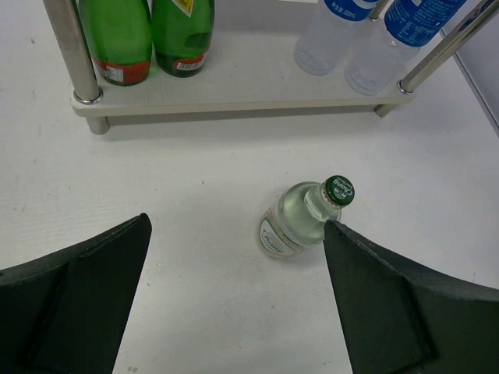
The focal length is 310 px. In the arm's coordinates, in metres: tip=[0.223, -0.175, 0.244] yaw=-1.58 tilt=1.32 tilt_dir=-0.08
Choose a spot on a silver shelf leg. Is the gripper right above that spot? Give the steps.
Silver shelf leg: at (61, 11)
Where the gripper would land: (186, 284)
Offset right in the picture ≈ -0.136 m
Offset up in the picture ≈ 0.183 m
Picture right, in the arm's axes = (cos(yaw), sin(yaw)) = (cos(-1.58), sin(-1.58)) = (-0.009, -1.000)
Picture up, in the arm's axes = (-sin(yaw), cos(yaw)) = (1.000, -0.009)
Move = offset right * picture right + offset up * picture up = -0.136 * (-0.009, -1.000) + 0.183 * (1.000, -0.009) = (0.184, 0.134) m
Target = tip + move = (0.223, -0.175) + (0.184, 0.134) = (0.407, -0.041) m
Length of the move = sqrt(0.184^2 + 0.134^2) = 0.228 m
Lined up (within 0.02 m)? 0.228 >= 0.02, so no
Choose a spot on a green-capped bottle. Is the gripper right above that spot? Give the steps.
Green-capped bottle: at (182, 22)
Where the gripper would land: (186, 284)
Offset right in the picture ≈ -0.043 m
Offset up in the picture ≈ 0.237 m
Picture right, in the arm's axes = (cos(yaw), sin(yaw)) = (cos(-1.58), sin(-1.58)) = (-0.009, -1.000)
Picture up, in the arm's axes = (-sin(yaw), cos(yaw)) = (1.000, -0.009)
Move = offset right * picture right + offset up * picture up = -0.043 * (-0.009, -1.000) + 0.237 * (1.000, -0.009) = (0.237, 0.041) m
Target = tip + move = (0.223, -0.175) + (0.237, 0.041) = (0.460, -0.134) m
Length of the move = sqrt(0.237^2 + 0.041^2) = 0.241 m
Lined up (within 0.02 m)? 0.241 >= 0.02, so no
